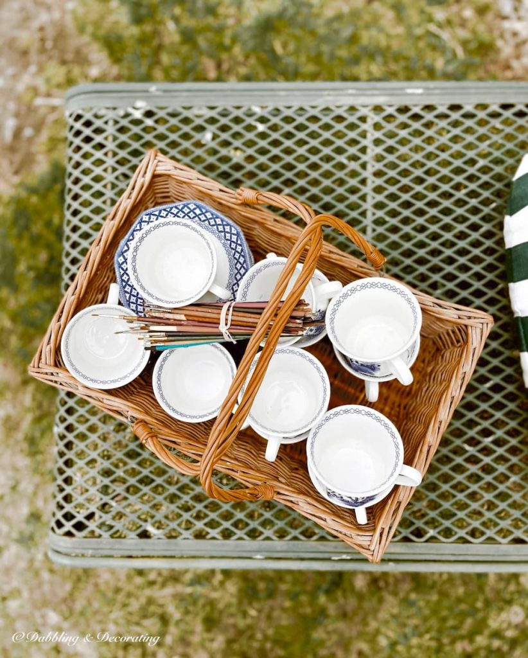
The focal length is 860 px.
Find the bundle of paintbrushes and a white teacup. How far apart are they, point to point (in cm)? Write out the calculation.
Bundle of paintbrushes: at (211, 323), depth: about 81.1 cm
White teacup: at (358, 457), depth: about 87.7 cm
Difference across the image: about 19.9 cm
Depth difference = 87.7 - 81.1 = 6.6 cm
Straight-line distance = sqrt(difference across the image^2 + depth difference^2) = sqrt(19.9^2 + 6.6^2) = 21.0 cm
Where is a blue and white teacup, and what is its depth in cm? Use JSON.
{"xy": [376, 327], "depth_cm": 87.9}
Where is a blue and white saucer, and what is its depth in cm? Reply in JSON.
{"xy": [218, 233], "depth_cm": 88.1}
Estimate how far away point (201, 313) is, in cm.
81.6
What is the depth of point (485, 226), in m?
1.02
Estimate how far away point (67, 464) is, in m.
1.02
